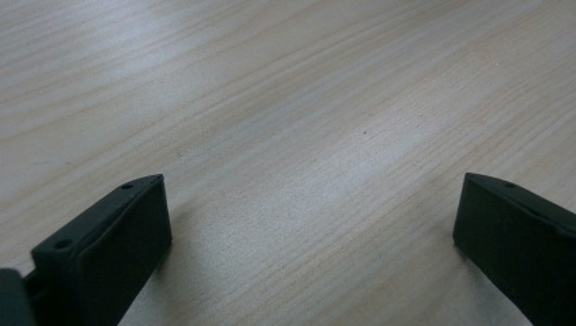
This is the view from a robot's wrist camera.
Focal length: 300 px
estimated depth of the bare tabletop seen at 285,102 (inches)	6
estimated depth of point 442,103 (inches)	6
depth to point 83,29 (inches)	7
